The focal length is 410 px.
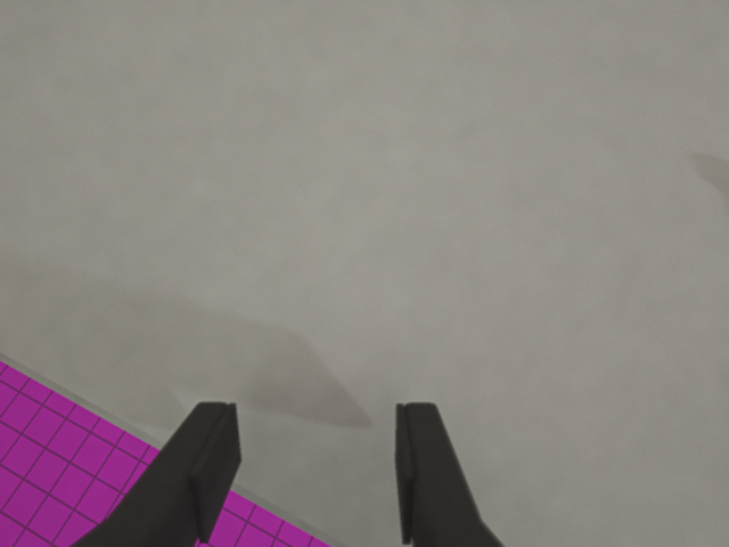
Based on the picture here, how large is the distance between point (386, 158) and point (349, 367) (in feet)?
0.20

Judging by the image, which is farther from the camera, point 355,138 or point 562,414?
point 355,138

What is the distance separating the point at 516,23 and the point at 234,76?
9.8cm

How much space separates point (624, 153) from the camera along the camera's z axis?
0.12 metres

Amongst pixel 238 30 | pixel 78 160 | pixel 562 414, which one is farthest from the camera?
pixel 238 30

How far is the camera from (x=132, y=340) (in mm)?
100

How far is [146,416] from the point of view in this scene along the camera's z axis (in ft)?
0.31

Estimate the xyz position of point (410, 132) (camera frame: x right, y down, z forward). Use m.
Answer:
(0.014, -0.043, 0.125)

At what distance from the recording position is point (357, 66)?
0.14 metres

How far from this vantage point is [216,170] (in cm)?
11.9

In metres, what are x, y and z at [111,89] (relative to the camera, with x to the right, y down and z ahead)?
(-0.080, -0.058, 0.130)

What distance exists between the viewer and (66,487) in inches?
26.34

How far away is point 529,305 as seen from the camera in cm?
10.5

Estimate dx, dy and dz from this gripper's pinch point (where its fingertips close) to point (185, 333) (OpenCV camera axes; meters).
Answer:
(-0.034, -0.018, 0.017)

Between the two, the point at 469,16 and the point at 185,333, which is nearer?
the point at 185,333

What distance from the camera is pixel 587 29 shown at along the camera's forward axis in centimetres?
14.2

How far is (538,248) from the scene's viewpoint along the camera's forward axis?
0.11m

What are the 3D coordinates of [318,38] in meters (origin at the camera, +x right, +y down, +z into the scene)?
(-0.016, -0.079, 0.139)

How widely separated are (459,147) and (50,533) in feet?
2.82

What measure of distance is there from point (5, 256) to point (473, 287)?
12.3 cm

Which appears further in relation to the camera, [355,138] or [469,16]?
[469,16]

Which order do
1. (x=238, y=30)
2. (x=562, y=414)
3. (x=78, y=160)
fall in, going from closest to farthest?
(x=562, y=414)
(x=78, y=160)
(x=238, y=30)

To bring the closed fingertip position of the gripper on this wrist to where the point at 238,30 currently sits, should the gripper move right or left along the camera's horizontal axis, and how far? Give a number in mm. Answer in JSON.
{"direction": "left", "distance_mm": 33}

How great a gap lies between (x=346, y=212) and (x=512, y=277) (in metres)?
0.05

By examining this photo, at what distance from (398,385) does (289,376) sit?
26 mm

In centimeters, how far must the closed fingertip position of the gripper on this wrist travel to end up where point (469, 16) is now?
14.3
